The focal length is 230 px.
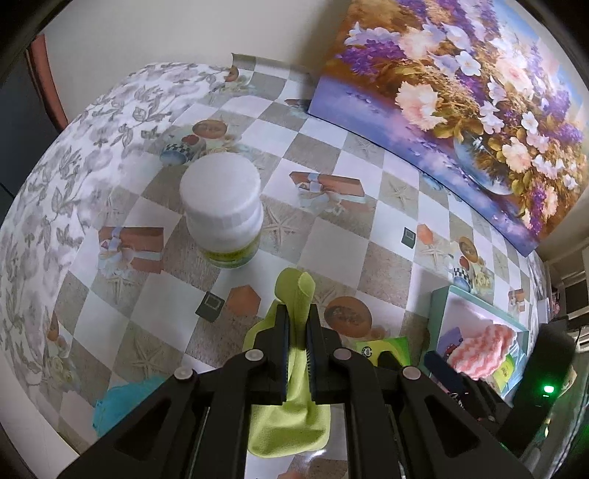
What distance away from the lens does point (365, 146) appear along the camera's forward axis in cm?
31.6

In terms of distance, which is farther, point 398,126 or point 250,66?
point 250,66

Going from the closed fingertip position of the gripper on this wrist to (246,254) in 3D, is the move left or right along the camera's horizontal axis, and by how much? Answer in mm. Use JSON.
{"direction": "left", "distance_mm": 39}

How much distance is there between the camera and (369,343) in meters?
0.204

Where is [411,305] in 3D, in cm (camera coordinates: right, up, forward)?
(14.0, -6.2, 23.8)

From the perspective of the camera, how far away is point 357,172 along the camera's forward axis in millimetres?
290

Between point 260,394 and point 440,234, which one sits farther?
point 440,234

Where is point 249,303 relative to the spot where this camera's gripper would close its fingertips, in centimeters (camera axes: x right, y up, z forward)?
(-4.1, -1.3, 7.8)

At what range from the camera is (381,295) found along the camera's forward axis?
23.5 centimetres

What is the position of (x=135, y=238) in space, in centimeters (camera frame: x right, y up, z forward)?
(-17.4, 1.6, 20.5)

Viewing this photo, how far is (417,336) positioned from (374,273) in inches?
3.72

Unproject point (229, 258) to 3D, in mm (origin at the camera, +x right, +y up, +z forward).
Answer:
(-51, -5, 176)

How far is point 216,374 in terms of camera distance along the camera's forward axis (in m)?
0.072

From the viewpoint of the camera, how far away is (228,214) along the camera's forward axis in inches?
4.85

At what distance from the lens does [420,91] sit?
0.231 m

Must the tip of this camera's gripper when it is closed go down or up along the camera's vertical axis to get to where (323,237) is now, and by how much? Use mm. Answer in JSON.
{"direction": "up", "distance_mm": 51}

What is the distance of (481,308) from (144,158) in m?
0.523

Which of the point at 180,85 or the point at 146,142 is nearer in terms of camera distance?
the point at 146,142

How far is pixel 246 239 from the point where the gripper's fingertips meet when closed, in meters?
0.060

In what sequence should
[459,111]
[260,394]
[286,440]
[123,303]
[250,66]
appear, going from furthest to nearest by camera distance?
[250,66]
[459,111]
[123,303]
[286,440]
[260,394]

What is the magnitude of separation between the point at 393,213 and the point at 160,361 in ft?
1.053

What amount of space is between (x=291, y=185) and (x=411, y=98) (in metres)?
0.234

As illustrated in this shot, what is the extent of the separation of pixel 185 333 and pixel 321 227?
0.592 feet

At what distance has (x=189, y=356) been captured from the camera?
179 mm

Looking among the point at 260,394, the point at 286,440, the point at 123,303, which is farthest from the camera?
the point at 123,303

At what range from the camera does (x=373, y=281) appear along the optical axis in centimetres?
23.9

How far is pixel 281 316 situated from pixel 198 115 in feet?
1.099
